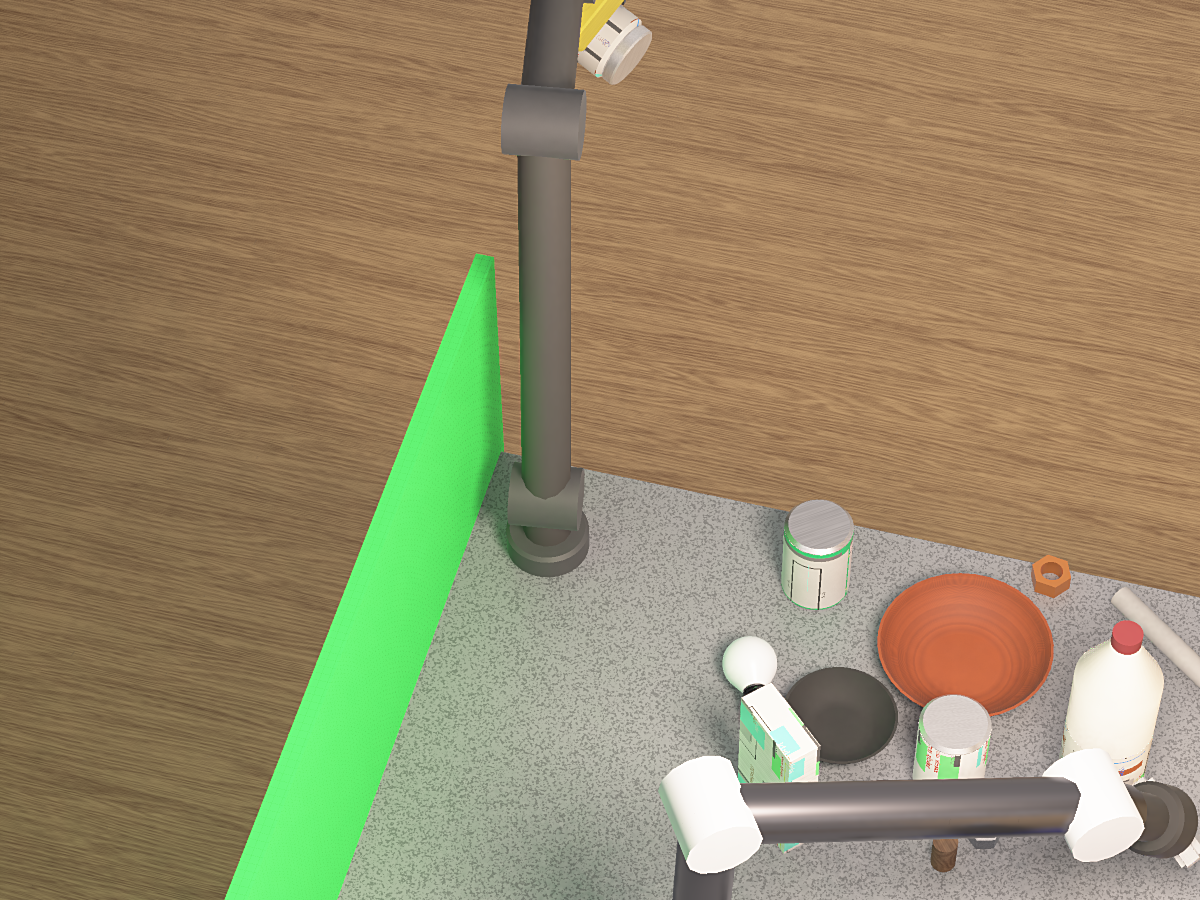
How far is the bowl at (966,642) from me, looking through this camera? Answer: 3.65 metres.
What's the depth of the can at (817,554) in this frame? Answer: 3.59 metres.
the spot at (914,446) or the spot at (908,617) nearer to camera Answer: The spot at (908,617).
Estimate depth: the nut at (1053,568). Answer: 3.70 metres.
